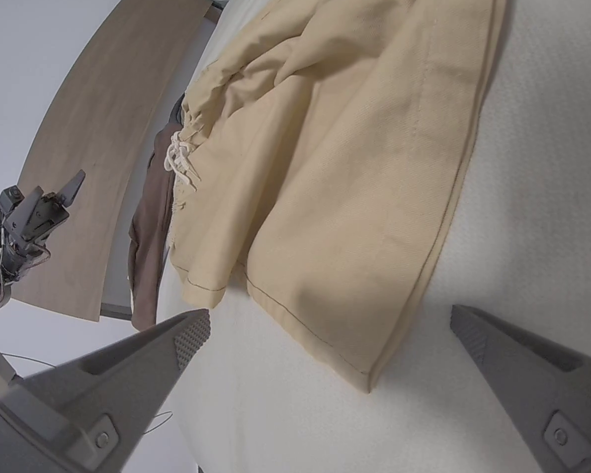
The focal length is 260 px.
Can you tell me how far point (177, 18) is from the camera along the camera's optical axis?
884mm

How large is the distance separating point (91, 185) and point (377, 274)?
1017mm

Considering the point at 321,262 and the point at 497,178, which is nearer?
the point at 497,178

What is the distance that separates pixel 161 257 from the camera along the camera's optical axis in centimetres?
43.8

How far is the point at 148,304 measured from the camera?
0.45m

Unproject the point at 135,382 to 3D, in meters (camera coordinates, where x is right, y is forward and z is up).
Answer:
(-0.042, 0.060, -0.040)

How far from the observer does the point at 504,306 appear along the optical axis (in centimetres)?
6.2

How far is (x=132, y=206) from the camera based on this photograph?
0.85 m

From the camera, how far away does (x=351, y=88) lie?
128mm

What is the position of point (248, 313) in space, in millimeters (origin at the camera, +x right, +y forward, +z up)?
(-33, 180, -54)

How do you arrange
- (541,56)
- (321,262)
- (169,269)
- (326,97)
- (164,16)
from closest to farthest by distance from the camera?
(541,56)
(321,262)
(326,97)
(169,269)
(164,16)

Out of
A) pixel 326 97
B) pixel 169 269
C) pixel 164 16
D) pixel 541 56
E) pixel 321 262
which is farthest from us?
pixel 164 16

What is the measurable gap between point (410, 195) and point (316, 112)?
0.09 m

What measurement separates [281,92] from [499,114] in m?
0.14

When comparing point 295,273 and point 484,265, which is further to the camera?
point 295,273

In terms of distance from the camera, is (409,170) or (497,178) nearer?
(497,178)

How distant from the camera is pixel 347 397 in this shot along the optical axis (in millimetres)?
103

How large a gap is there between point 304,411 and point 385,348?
6.2 cm

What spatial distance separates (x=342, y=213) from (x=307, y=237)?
0.079 ft

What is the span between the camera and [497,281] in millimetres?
65

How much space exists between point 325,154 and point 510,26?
99 mm

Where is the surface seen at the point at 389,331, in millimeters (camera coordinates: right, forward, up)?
(34, 91, -36)

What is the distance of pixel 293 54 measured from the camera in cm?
14.7
